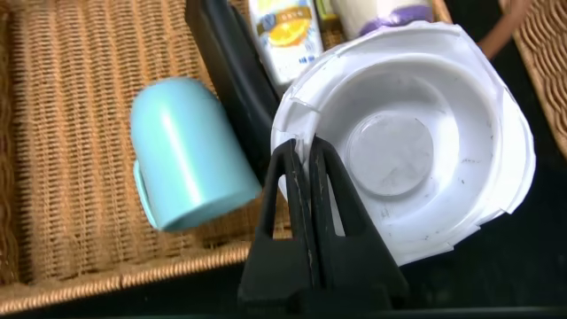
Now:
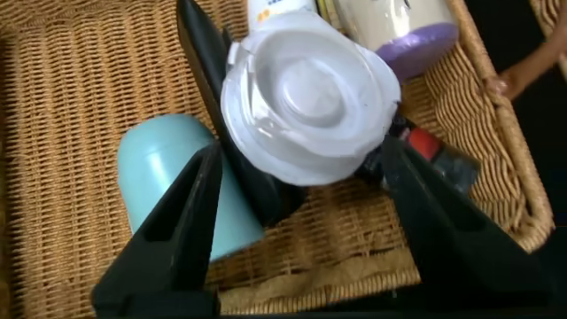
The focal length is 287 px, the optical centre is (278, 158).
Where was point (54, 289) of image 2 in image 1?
[61, 244]
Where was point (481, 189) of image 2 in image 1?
hidden
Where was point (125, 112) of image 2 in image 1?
[131, 83]
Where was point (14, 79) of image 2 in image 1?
[23, 49]
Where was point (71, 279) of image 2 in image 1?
[77, 235]
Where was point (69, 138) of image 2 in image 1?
[76, 106]
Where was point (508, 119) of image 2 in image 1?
hidden
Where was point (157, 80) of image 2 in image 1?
[162, 54]
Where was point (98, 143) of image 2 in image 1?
[105, 111]
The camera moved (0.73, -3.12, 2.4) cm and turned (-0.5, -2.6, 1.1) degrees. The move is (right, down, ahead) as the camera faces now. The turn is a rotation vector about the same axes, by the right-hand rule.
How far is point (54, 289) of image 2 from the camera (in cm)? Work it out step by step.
In image 1: (61, 244)
Lens distortion: small
With the camera's turn undone = (61, 244) rotated by (0.5, 2.6, -1.1) degrees = (83, 242)
Parallax in y = 242 - 289 = -47 px
Pixels from centre = 242 - 158 = 84 px
Depth = (focal length · move down - pixels from centre · move ahead) / parallax = (287 · (-3.12) - 84 · 2.4) / (-47) = (-895.44 - 201.6) / (-47) = -1097.04 / (-47) = 23.3 cm
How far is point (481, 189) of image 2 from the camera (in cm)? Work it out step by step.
In image 1: hidden, so can't triangulate
Depth ≈ 19.5 cm
